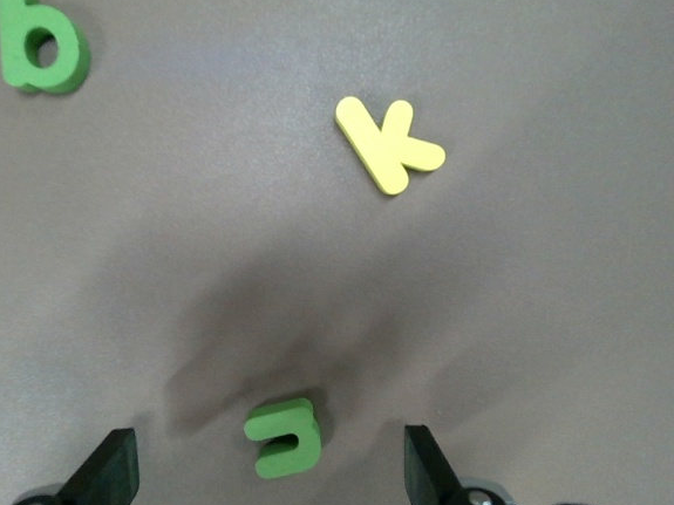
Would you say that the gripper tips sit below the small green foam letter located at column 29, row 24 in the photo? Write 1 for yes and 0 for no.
1
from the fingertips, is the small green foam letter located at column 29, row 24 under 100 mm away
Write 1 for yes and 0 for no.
0
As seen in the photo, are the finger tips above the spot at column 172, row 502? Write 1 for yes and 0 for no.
1
